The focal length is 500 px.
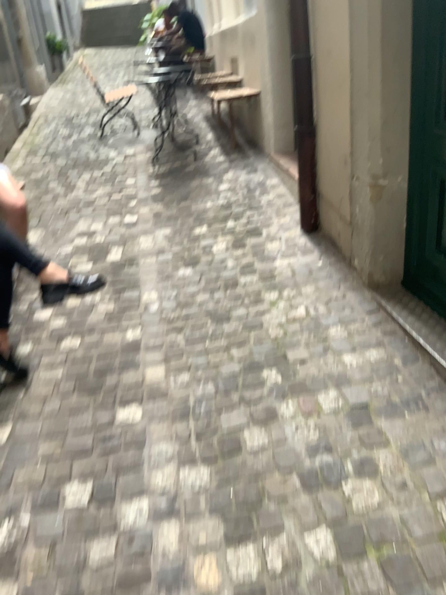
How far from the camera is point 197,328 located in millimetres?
2369

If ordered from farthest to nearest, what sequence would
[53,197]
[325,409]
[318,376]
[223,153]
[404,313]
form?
[223,153] > [53,197] > [404,313] > [318,376] > [325,409]

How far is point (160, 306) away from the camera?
256 centimetres

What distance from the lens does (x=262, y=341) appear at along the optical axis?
2219 mm

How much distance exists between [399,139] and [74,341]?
1.74 meters

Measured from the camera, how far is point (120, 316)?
2521 mm

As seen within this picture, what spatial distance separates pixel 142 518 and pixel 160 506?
0.07m

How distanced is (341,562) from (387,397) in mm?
667

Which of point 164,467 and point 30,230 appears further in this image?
point 30,230

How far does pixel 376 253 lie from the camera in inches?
95.7

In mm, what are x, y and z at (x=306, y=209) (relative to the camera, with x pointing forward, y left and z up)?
(3041, -517, 499)

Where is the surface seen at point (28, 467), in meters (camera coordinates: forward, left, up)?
(1.72, 0.67, -0.61)

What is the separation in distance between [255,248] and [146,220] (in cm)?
97

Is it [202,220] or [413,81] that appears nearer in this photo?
[413,81]

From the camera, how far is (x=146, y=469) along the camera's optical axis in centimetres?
169

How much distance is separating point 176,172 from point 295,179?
1242 mm

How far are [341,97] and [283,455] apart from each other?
169 centimetres

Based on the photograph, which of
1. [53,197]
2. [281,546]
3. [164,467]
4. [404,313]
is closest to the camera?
[281,546]

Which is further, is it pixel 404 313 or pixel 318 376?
pixel 404 313

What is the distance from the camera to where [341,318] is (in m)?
2.31

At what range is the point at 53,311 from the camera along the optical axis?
8.48 ft

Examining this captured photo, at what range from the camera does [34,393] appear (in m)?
2.06

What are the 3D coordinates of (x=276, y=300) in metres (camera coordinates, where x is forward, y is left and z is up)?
(2.49, -0.27, -0.04)
